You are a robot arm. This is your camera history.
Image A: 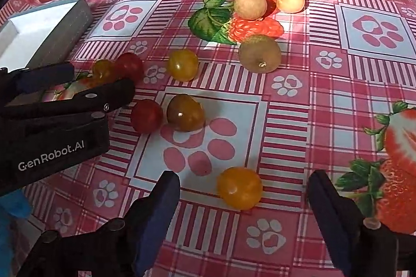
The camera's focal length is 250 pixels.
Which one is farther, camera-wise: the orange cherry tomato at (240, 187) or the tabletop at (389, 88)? tabletop
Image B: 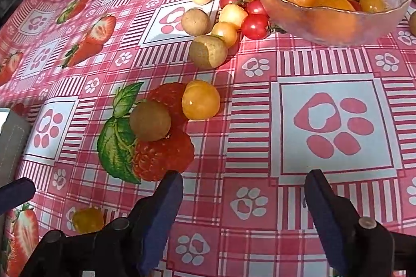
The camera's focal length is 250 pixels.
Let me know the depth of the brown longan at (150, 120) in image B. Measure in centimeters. 14.2
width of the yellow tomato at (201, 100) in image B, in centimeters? 2.4
